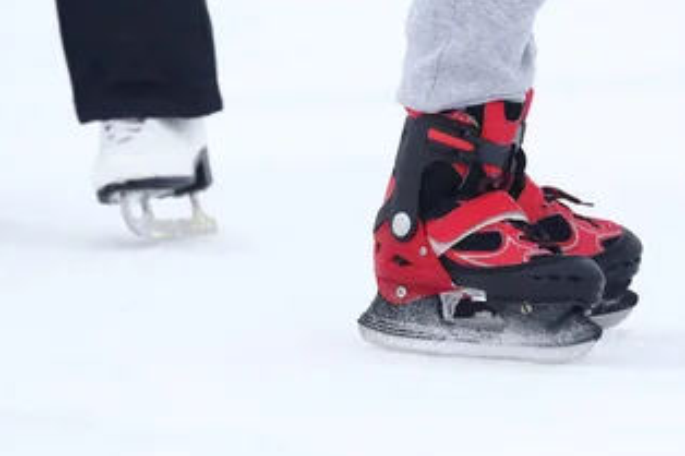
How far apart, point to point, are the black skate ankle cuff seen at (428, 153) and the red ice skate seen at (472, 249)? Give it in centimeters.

About 11.8 centimeters, straight-line.

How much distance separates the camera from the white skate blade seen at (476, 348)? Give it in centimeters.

Somewhere near 360.1 centimeters.

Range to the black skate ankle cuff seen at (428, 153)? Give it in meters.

Close to 3.609 meters.

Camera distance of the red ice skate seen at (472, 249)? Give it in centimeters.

The red ice skate seen at (472, 249) sits about 361.4 centimeters away.

